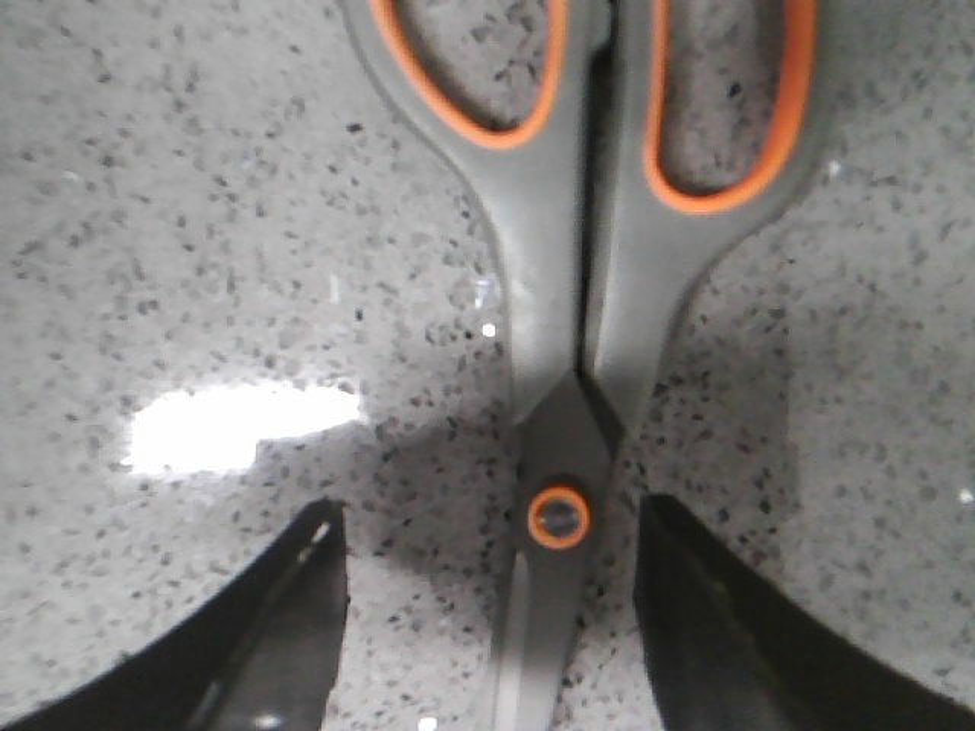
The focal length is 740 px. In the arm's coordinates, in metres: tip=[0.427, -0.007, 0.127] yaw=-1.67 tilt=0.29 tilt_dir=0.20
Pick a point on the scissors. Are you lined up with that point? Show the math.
Scissors: at (604, 244)
Where the gripper would land: (501, 533)
Gap right in the picture ≈ 0.018 m
Gap up in the picture ≈ 0.047 m
Picture right, in the arm's axes = (cos(yaw), sin(yaw)) = (cos(-1.67), sin(-1.67)) = (-0.099, -0.995)
Picture up, in the arm's axes = (-sin(yaw), cos(yaw)) = (0.995, -0.099)
Move = gap right × picture right + gap up × picture up = 0.018 × (-0.099, -0.995) + 0.047 × (0.995, -0.099) = (0.045, -0.023) m
Goal = tip + move = (0.427, -0.007) + (0.045, -0.023) = (0.472, -0.030) m
Length of the move = √(0.045² + (-0.023)²) = 0.051 m
Lined up (within 0.02 m)? 0.051 ≥ 0.02, so no
